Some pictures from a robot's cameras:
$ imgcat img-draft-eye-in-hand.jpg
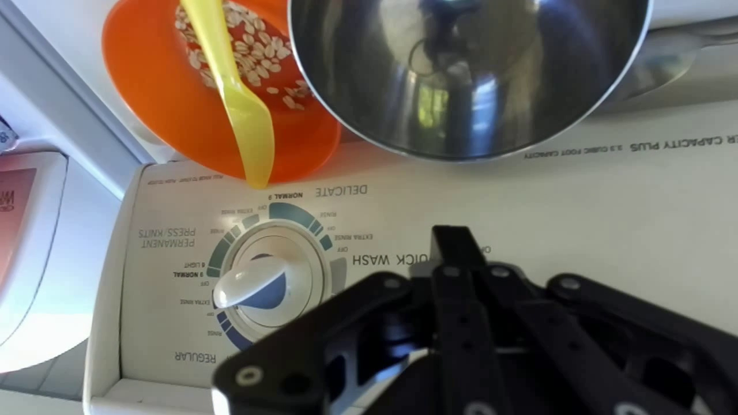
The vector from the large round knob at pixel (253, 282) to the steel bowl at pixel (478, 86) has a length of 14.3 centimetres.
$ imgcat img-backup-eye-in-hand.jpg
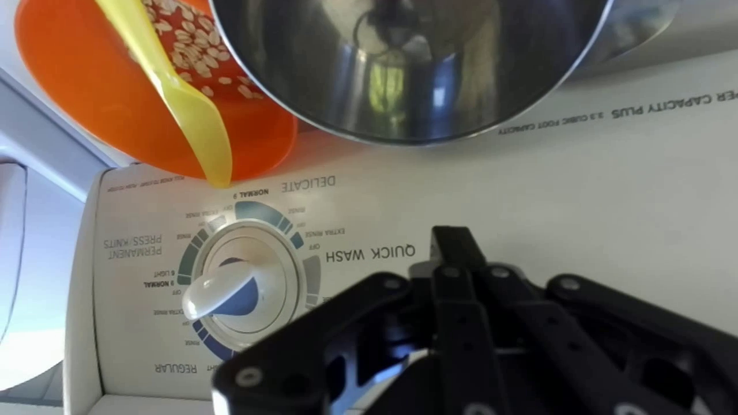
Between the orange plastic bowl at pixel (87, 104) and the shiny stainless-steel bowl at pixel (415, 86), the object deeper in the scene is the orange plastic bowl.
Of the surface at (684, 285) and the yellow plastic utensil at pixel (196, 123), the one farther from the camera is the yellow plastic utensil at pixel (196, 123).
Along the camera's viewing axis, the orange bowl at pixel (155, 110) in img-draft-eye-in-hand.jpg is 23.7 centimetres out.
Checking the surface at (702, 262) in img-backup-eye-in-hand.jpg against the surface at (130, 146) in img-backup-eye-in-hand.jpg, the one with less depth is the surface at (702, 262) in img-backup-eye-in-hand.jpg.
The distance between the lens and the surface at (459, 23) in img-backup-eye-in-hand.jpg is 15.0 centimetres.
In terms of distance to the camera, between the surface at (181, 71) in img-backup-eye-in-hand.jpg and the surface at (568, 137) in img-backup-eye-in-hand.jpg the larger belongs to the surface at (181, 71) in img-backup-eye-in-hand.jpg.
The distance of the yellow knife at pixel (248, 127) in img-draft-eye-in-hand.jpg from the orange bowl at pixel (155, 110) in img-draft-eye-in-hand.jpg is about 6.3 centimetres.
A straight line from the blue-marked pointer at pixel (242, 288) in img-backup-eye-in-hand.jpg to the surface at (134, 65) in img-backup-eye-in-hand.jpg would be 13.7 centimetres long.
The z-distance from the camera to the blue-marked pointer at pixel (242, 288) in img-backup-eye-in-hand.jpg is 21.0 centimetres.
